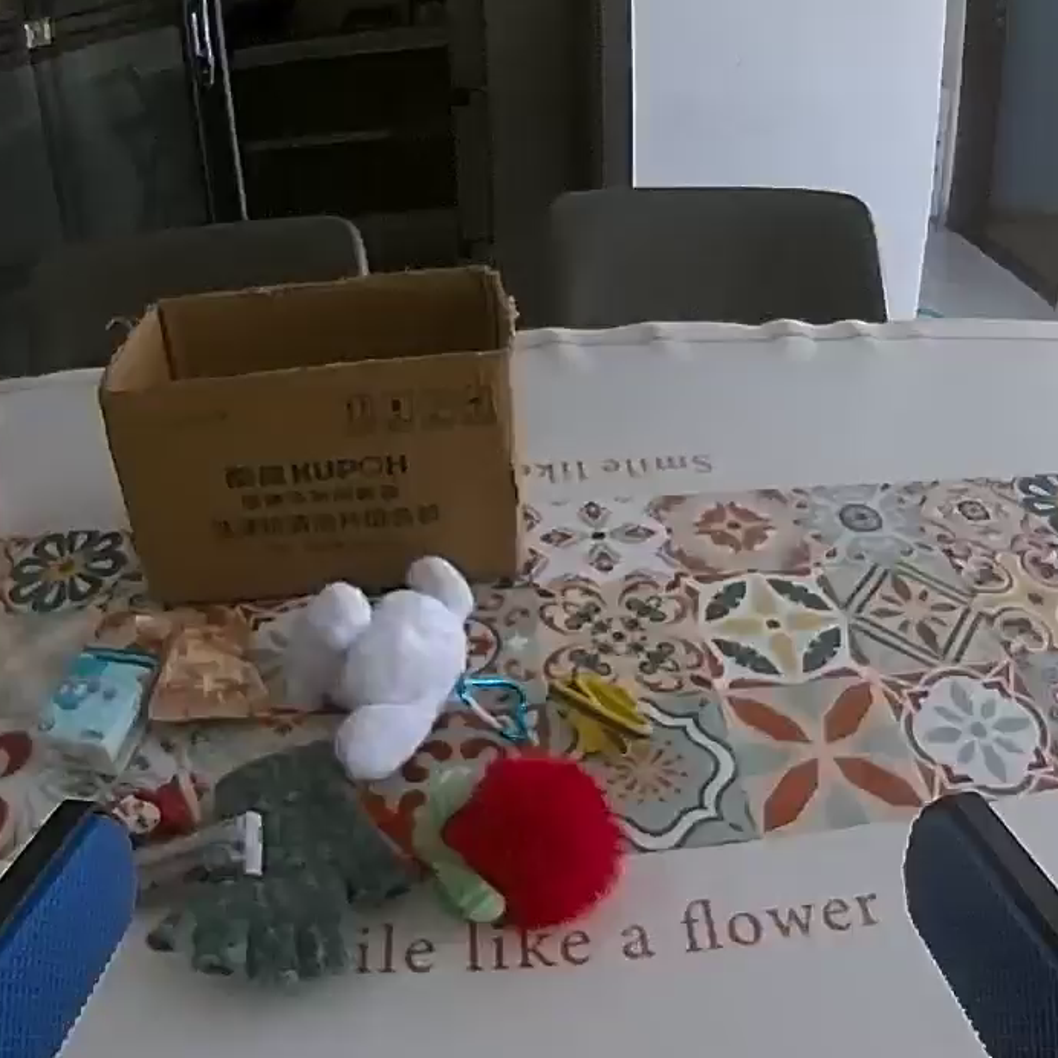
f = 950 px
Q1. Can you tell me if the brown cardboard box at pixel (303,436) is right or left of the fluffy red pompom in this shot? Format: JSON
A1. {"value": "left"}

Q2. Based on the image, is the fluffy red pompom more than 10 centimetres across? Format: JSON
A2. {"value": false}

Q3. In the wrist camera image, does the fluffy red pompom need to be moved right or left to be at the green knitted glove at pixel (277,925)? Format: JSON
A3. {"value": "left"}

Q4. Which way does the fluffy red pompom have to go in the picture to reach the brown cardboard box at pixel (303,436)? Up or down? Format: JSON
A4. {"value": "up"}

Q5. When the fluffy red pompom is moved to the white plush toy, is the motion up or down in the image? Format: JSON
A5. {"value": "up"}

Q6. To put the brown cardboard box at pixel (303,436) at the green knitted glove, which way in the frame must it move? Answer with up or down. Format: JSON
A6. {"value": "down"}

